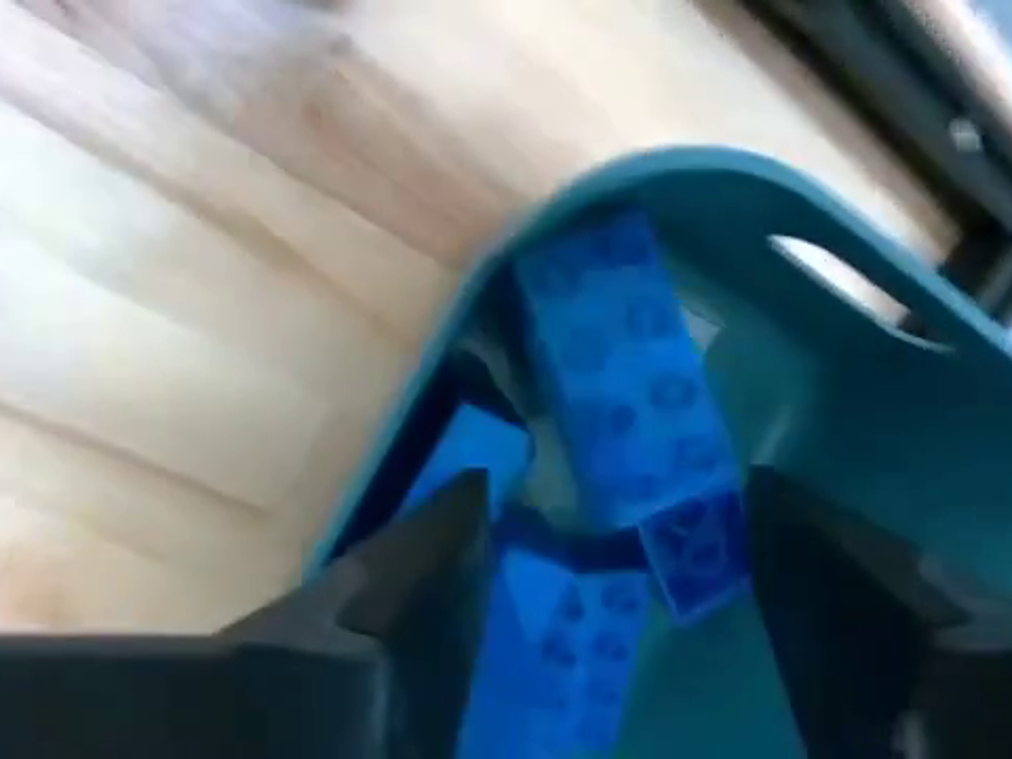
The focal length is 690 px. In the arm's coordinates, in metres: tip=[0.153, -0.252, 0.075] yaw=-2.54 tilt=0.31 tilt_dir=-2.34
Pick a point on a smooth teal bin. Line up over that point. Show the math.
Smooth teal bin: at (928, 431)
Going straight down, the gripper lands at: (504, 379)
Error right in the image ~ 0.094 m
Error up in the image ~ -0.009 m
Image right, in the arm's axes = (cos(yaw), sin(yaw)) = (cos(-2.54), sin(-2.54)) = (-0.824, -0.566)
Image up, in the arm's axes = (-sin(yaw), cos(yaw)) = (0.566, -0.824)
Move = error right * image right + error up * image up = 0.094 * (-0.824, -0.566) + (-0.009) * (0.566, -0.824) = (-0.083, -0.046) m
New position = tip + move = (0.153, -0.252) + (-0.083, -0.046) = (0.070, -0.298) m
Length of the move = sqrt((-0.083)**2 + (-0.046)**2) = 0.095 m
Lined up before moving (within 0.02 m)? 0.095 >= 0.02, so no
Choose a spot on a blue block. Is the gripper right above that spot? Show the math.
Blue block: at (614, 359)
Going straight down, the gripper lands at: (504, 379)
Error right in the image ~ 0.012 m
Error up in the image ~ 0.015 m
Image right, in the arm's axes = (cos(yaw), sin(yaw)) = (cos(-2.54), sin(-2.54)) = (-0.824, -0.566)
Image up, in the arm's axes = (-sin(yaw), cos(yaw)) = (0.566, -0.824)
Move = error right * image right + error up * image up = 0.012 * (-0.824, -0.566) + 0.015 * (0.566, -0.824) = (-0.001, -0.019) m
New position = tip + move = (0.153, -0.252) + (-0.001, -0.019) = (0.152, -0.271) m
Length of the move = sqrt((-0.001)**2 + (-0.019)**2) = 0.019 m
Lined up (within 0.02 m)? 0.019 < 0.02, so yes
